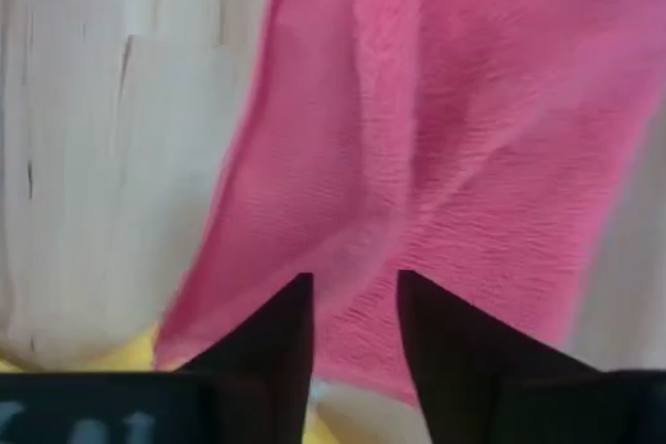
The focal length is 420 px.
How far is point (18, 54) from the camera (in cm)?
14.9
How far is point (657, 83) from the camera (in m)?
0.151
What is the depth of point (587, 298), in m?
0.164
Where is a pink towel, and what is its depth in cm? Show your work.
Position in the image: (455, 97)
Edge pixels: (247, 115), (598, 230)
Size in the image = sqrt((598 - 247)^2 + (230 - 115)^2) = 369 px
Actual size ≈ 13.7 cm
Distance from the camera = focal length * actual size / size in the image = 420 * 13.7 / 369 = 15.6 cm
